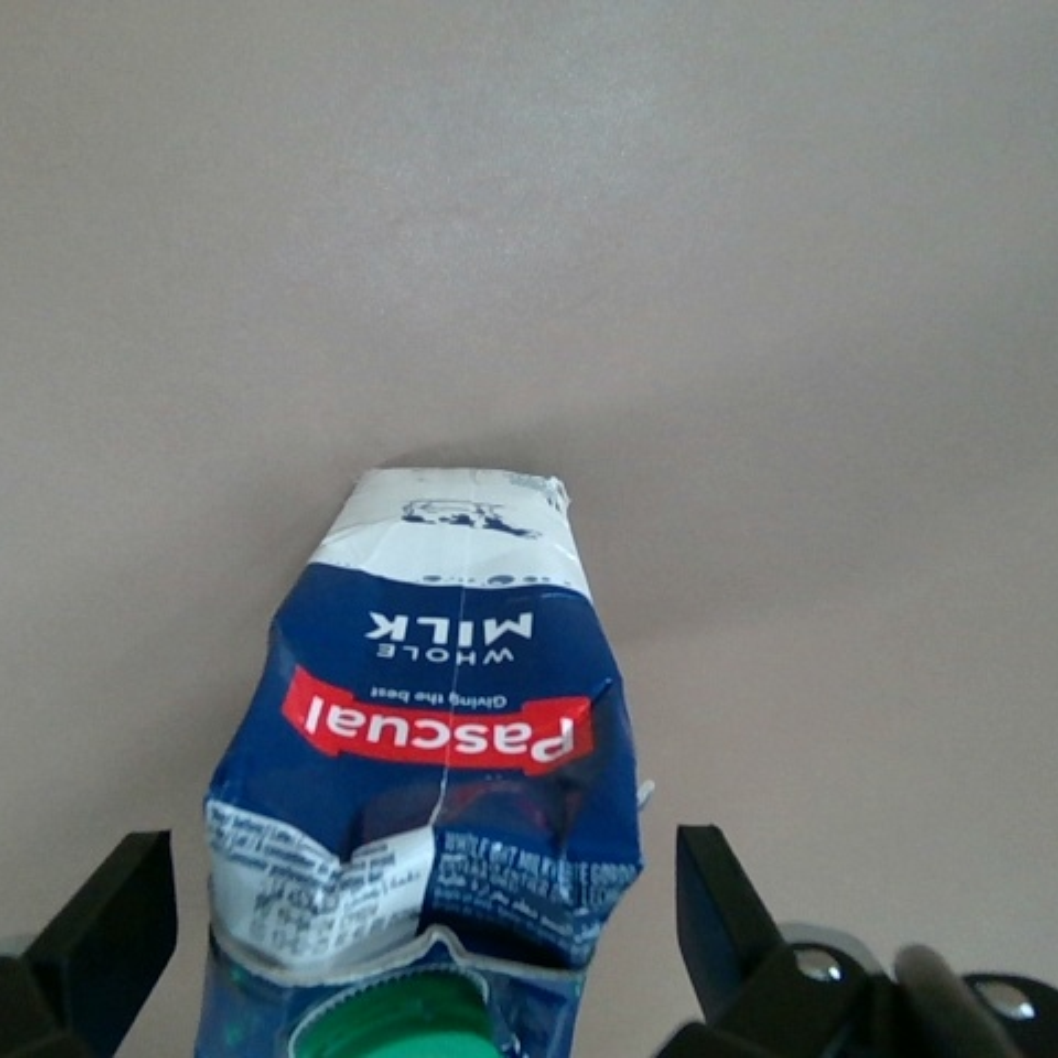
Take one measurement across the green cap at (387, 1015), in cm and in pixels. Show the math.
Actual size ≈ 2.6 cm
Opposite edges: (316, 1015), (490, 1015)
Size in the image = 490 - 316 = 174 px
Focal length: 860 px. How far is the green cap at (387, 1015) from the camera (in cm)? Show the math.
Distance = focal length × actual size / size in the image = 860 × 2.6 / 174 = 12.9 cm
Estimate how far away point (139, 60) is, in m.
0.28
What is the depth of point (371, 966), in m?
0.12
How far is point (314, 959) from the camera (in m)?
0.12
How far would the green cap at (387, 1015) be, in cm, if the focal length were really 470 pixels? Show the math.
Distance = focal length × actual size / size in the image = 470 × 2.6 / 174 = 7.0 cm
